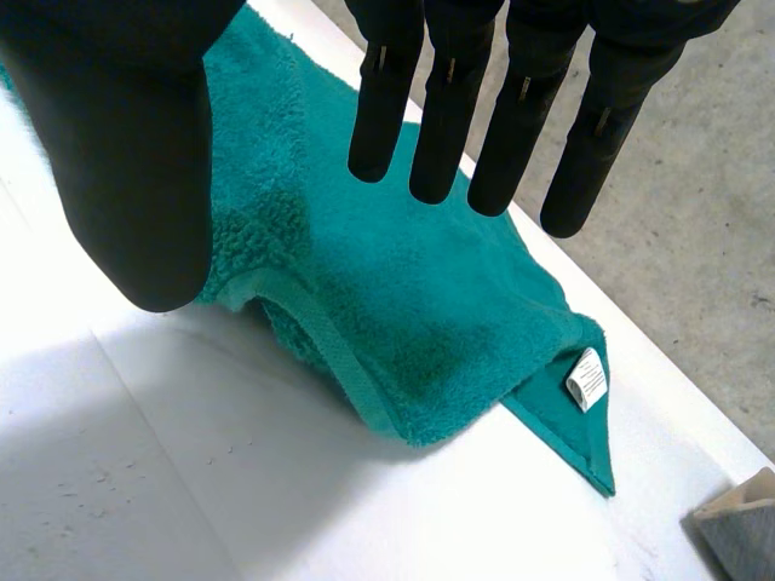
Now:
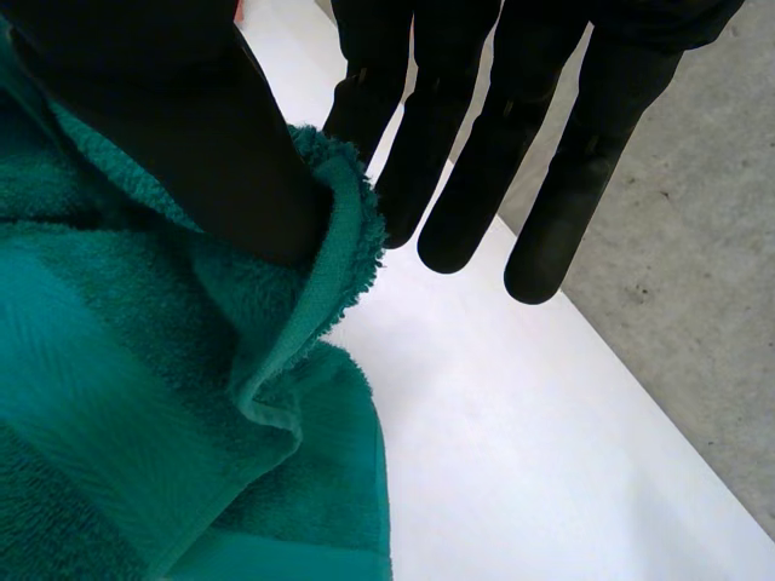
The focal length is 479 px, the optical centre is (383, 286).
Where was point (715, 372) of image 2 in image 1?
[674, 263]
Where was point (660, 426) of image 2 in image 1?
[623, 324]
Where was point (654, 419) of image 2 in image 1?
[616, 317]
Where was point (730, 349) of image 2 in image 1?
[687, 236]
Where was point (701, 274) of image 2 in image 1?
[652, 161]
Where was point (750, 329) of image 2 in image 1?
[705, 212]
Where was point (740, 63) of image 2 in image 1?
out of view
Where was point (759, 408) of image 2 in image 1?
[721, 295]
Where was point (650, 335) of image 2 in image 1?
[606, 235]
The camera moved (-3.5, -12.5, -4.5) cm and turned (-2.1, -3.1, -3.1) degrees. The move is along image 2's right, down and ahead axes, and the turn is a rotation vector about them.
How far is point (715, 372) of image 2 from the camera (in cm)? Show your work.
In image 1: (674, 263)
Lens distortion: small
Corrected for the turn = (674, 263) rotated by (2.1, 3.1, 3.1) degrees = (713, 261)
Shift in y = 261 - 372 = -111 px
Pixels from centre = 261 - 286 = -25 px
Depth = (focal length * move down - pixels from centre * move ahead) / shift = (479 * (-12.5) - (-25) * (-4.5)) / (-111) = (-5987.5 - 112.5) / (-111) = -6100 / (-111) = 55.0 cm
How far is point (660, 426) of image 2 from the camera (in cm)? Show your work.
In image 1: (623, 324)
Lens distortion: small
Corrected for the turn = (623, 324) rotated by (2.1, 3.1, 3.1) degrees = (654, 321)
Shift in y = 321 - 426 = -105 px
Pixels from centre = 321 - 286 = 35 px
Depth = (focal length * move down - pixels from centre * move ahead) / shift = (479 * (-12.5) - 35 * (-4.5)) / (-105) = (-5987.5 - (-157.5)) / (-105) = -5830 / (-105) = 55.5 cm
